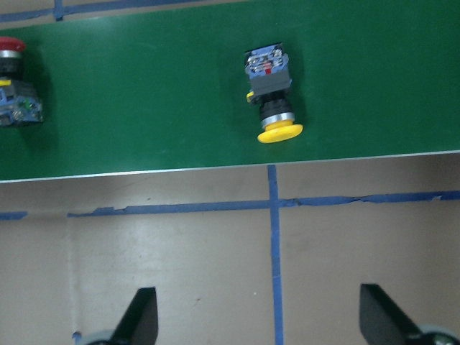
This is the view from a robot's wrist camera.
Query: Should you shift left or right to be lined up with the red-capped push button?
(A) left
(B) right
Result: A
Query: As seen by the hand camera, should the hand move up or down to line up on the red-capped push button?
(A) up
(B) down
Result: A
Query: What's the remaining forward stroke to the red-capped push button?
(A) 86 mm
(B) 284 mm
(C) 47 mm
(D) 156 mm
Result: D
